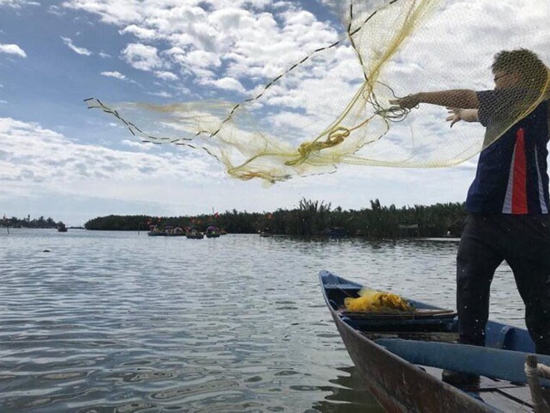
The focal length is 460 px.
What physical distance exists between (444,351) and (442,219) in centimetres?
5116

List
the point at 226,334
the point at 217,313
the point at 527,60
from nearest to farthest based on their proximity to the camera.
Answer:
the point at 527,60
the point at 226,334
the point at 217,313

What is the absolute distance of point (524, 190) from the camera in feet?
11.3

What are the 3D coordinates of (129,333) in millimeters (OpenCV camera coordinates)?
(-2353, 2058, 7458)

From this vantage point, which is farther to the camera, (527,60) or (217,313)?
(217,313)

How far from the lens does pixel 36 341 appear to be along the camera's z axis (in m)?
6.90

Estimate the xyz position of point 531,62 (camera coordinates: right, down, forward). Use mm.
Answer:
(1907, -1070, 3377)

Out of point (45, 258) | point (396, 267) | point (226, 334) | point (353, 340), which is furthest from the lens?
point (45, 258)

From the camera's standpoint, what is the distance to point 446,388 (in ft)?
9.07

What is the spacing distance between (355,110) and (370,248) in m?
29.5

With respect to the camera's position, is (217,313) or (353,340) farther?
(217,313)

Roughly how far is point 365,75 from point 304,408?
3.30 m

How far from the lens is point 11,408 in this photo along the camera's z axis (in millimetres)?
4489

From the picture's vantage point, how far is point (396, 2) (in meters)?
3.48

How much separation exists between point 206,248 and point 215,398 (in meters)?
31.1

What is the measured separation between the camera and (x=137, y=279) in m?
14.8

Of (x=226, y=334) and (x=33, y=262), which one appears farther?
(x=33, y=262)

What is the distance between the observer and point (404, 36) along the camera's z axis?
3.63 meters

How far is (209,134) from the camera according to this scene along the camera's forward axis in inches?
214

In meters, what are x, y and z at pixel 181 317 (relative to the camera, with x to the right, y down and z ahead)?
(-1.79, 2.12, 8.80)

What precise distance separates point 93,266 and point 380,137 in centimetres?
1707

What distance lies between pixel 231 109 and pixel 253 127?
37 cm

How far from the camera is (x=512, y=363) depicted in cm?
295
